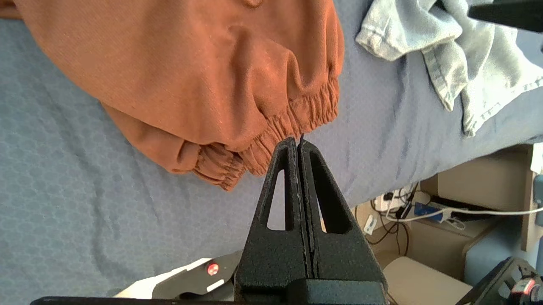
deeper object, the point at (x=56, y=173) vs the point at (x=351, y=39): The point at (x=351, y=39).
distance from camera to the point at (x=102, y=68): 0.156 meters.
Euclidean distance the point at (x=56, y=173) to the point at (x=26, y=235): 0.045 meters.
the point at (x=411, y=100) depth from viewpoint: 0.382 meters.
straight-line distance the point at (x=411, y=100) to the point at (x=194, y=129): 0.320 meters.
